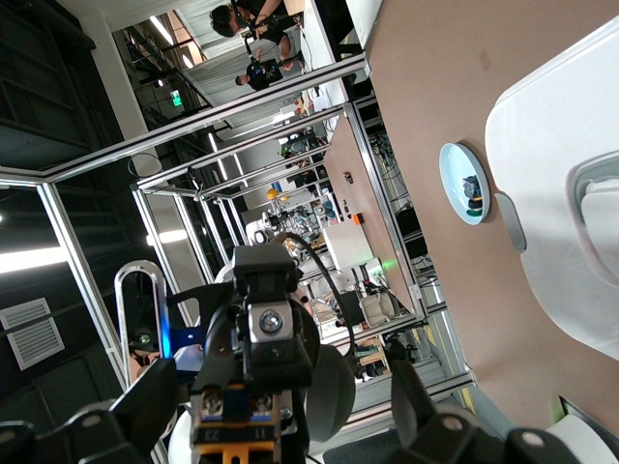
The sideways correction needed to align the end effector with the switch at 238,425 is 0.8 inches to the left.
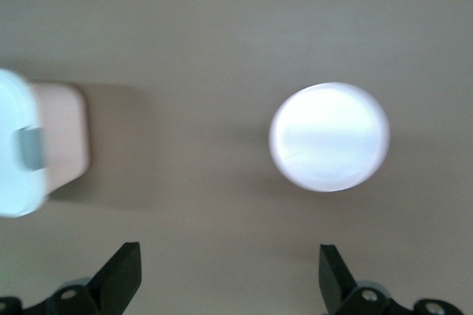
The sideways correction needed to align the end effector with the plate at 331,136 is 5.8 inches to the right.
